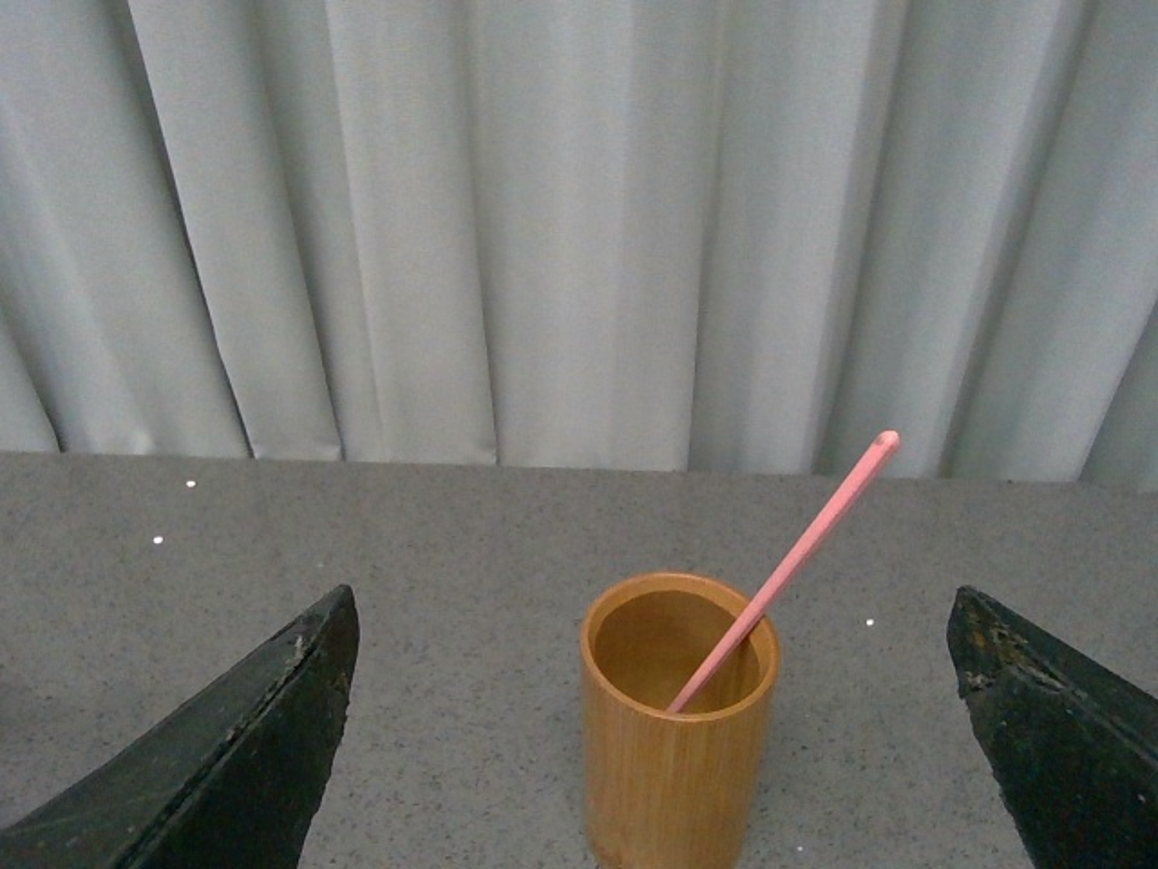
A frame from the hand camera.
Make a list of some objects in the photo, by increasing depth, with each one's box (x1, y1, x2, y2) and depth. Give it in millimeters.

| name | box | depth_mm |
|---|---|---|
| brown cup | [581, 572, 780, 869] | 290 |
| gray curtain | [0, 0, 1158, 487] | 564 |

